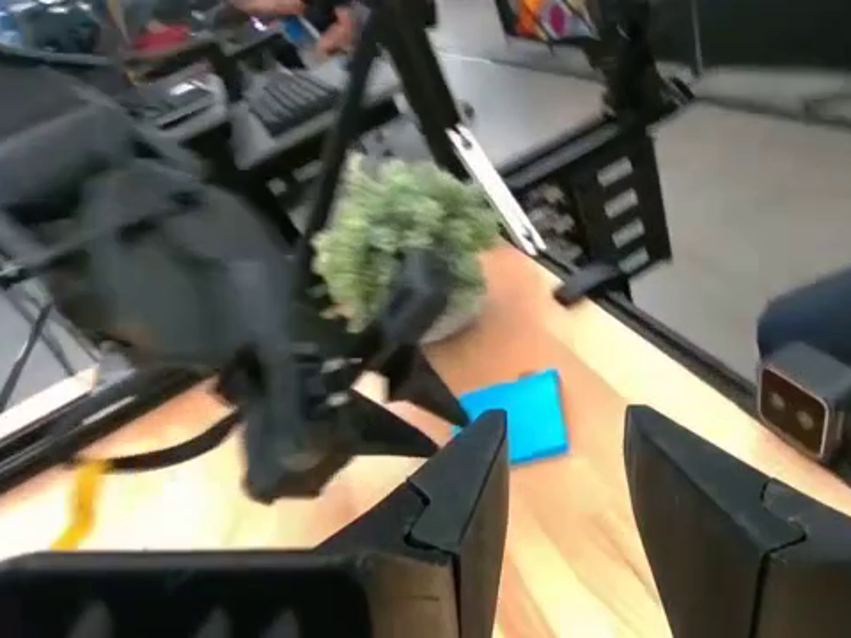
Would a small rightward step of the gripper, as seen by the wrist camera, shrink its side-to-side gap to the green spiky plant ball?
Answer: no
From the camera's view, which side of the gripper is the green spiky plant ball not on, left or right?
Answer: right
